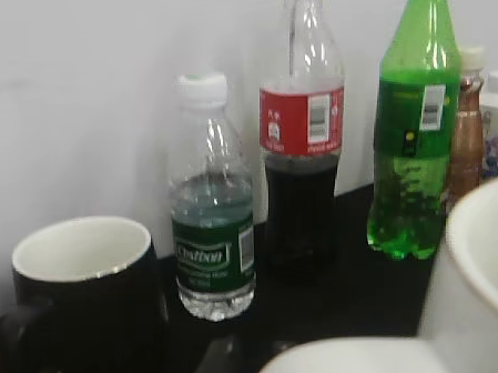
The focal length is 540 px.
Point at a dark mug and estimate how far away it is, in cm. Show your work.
Pixel: (112, 273)
Opposite edges: (33, 312), (164, 306)
Size in pixels = sqrt((164 - 33)**2 + (312 - 306)**2) = 131 px
Actual size ~ 6.7 cm
Distance = focal length * actual size / size in pixels = 540 * 6.7 / 131 = 27.6 cm
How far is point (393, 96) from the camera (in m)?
0.35
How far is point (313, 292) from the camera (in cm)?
36.3
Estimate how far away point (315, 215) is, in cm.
36.0
